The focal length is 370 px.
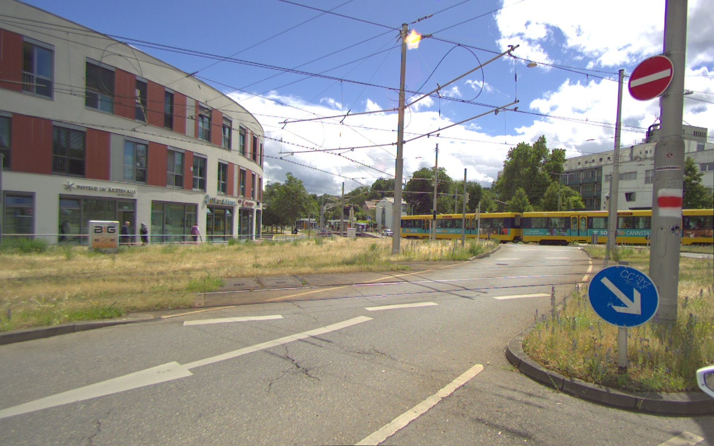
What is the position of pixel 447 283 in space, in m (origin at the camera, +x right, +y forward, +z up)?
(2.24, 9.30, -1.42)

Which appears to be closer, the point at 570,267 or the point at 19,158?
the point at 570,267

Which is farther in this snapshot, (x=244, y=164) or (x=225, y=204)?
(x=244, y=164)

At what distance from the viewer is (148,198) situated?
25.4 meters

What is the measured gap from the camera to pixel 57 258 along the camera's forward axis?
12.8 m

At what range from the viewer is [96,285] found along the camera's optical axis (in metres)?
7.93

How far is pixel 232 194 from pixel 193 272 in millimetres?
26927

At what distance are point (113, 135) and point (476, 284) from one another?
24138mm

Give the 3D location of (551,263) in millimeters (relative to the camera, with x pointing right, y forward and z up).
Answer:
(7536, 14372, -1440)

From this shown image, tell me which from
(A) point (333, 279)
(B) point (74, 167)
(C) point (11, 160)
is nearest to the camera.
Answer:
(A) point (333, 279)

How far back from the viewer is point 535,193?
240 ft

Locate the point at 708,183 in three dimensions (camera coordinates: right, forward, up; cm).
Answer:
(5184, 5432, 603)

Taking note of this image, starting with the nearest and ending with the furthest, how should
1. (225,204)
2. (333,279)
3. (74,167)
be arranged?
(333,279)
(74,167)
(225,204)

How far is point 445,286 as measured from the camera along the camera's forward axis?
9055 mm

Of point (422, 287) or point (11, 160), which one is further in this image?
point (11, 160)

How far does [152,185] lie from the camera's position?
25.6m

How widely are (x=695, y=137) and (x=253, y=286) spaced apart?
92.7 meters

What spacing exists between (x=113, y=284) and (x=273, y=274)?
3.67 m

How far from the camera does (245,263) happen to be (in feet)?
41.8

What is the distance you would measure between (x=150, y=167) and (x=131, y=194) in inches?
90.7

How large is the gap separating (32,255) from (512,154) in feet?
265

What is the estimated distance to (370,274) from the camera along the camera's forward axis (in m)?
10.5

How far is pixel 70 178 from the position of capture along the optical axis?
69.6ft
